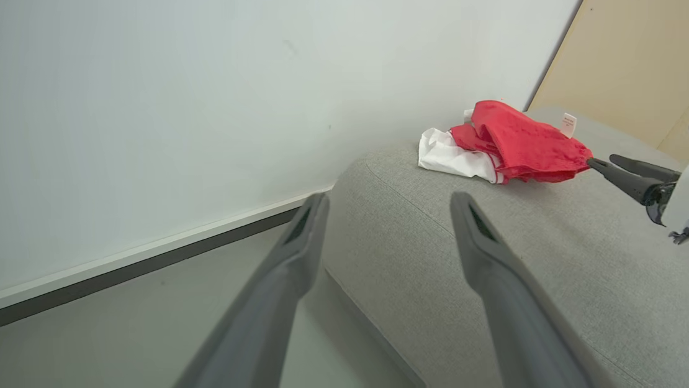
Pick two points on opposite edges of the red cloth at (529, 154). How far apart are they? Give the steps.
True span ≈ 18.5 cm
Edges: (465, 124), (574, 175)
Span in pixels = √((574 − 465)² + (175 − 124)²) = 120 px
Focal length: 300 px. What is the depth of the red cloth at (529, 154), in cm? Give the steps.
Depth = focal length × true span ÷ span in pixels = 300 × 18.5 ÷ 120 = 46.2 cm
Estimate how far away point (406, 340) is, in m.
0.45
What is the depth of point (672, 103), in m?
1.21
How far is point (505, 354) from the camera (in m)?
0.07
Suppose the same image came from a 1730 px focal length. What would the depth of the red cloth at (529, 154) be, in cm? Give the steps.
Depth = focal length × true span ÷ span in pixels = 1730 × 18.5 ÷ 120 = 266.7 cm
